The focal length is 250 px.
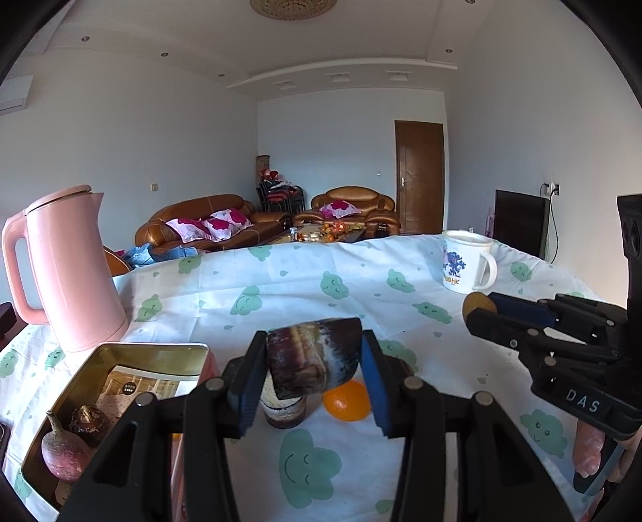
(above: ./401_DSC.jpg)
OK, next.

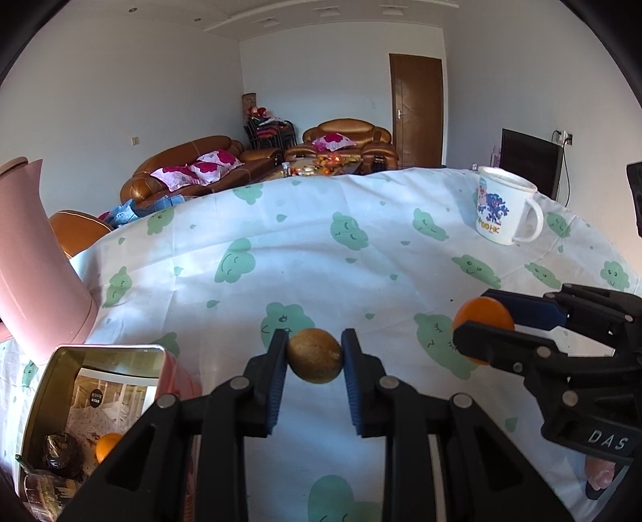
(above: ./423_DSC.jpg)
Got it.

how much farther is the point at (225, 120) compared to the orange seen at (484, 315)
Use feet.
10.5 feet
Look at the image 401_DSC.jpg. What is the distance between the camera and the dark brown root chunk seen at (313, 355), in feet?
0.3 feet
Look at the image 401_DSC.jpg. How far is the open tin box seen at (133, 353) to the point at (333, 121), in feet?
15.2 feet
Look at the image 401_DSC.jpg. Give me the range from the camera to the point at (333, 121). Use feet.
13.0 feet
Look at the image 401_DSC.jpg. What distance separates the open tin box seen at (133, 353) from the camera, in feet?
0.6 feet
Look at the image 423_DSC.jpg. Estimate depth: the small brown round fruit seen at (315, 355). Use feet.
0.3 feet
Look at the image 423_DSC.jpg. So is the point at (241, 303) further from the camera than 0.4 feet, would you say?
yes
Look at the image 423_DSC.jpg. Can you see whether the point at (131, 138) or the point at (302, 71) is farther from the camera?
the point at (302, 71)
